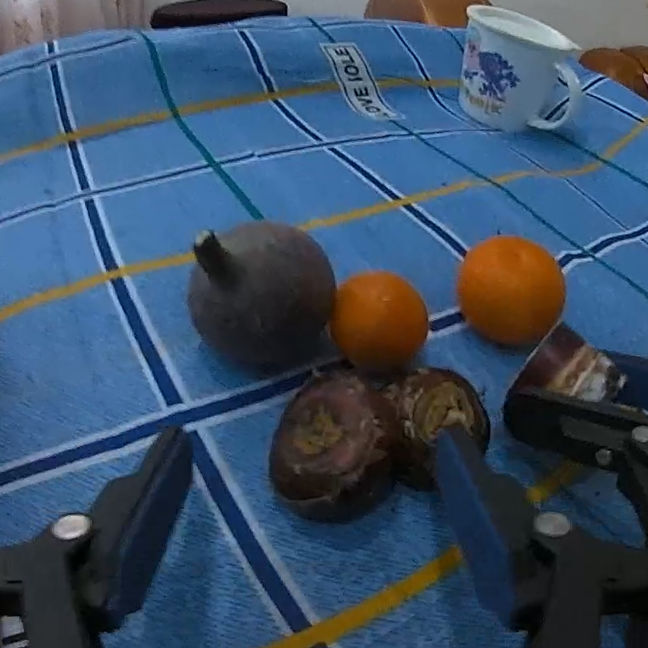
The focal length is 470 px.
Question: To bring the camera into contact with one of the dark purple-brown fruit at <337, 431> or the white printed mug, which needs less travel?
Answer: The dark purple-brown fruit

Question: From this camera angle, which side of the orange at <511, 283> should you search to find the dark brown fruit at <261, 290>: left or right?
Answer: Left

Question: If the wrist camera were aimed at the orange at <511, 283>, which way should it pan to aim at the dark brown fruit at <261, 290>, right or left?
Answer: Left

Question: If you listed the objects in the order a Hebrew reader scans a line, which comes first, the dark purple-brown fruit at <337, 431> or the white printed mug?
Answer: The white printed mug

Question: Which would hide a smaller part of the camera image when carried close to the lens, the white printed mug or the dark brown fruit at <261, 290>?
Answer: The dark brown fruit

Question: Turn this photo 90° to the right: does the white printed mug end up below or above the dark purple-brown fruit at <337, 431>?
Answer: Below

